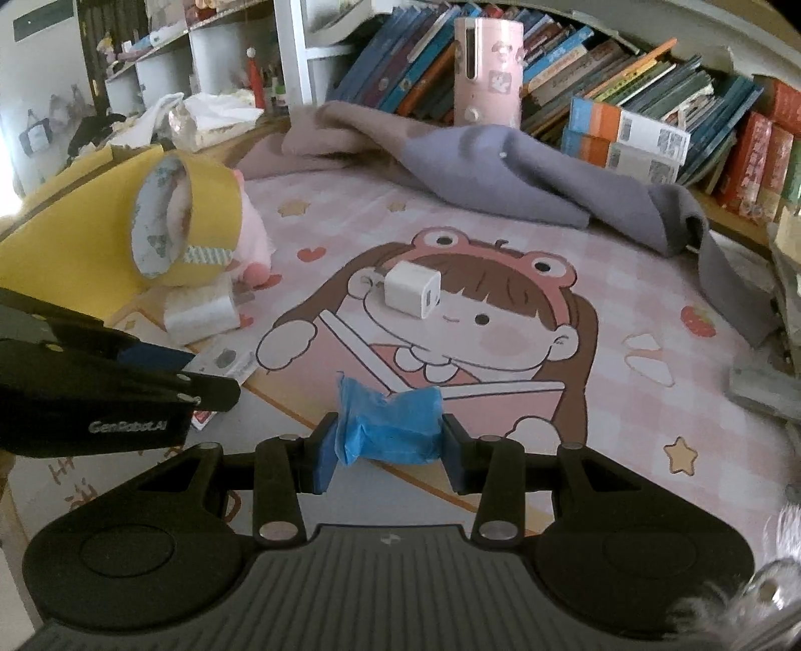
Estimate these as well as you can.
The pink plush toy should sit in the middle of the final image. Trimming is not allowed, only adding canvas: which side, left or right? left
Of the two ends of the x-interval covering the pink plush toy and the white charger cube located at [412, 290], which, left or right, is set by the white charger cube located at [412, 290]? right
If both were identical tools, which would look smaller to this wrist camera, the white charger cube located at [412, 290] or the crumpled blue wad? the white charger cube
